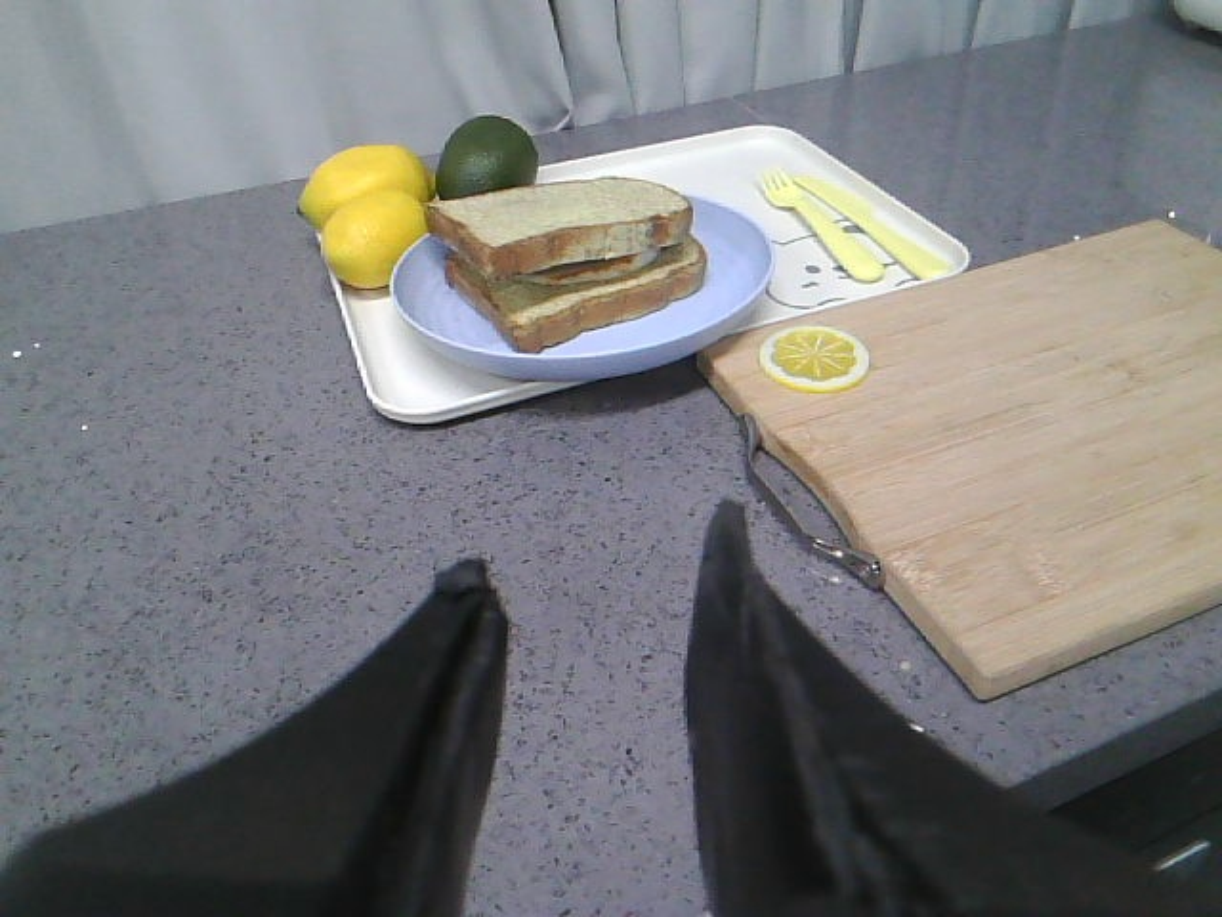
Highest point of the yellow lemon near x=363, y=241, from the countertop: 5.4 centimeters
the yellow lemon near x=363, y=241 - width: 4.6 centimeters
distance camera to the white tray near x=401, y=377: 52.3 centimeters
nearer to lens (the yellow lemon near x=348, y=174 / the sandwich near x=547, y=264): The sandwich
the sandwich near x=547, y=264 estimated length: 15.2 centimeters
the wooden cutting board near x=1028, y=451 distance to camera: 43.3 centimeters
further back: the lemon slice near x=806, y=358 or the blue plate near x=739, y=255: The blue plate
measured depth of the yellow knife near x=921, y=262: 58.7 centimeters
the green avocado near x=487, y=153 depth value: 62.8 centimeters
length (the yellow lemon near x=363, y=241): 7.0 centimeters
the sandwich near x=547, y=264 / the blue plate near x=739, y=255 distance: 13.4 centimeters
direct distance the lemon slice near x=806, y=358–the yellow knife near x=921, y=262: 14.7 centimeters
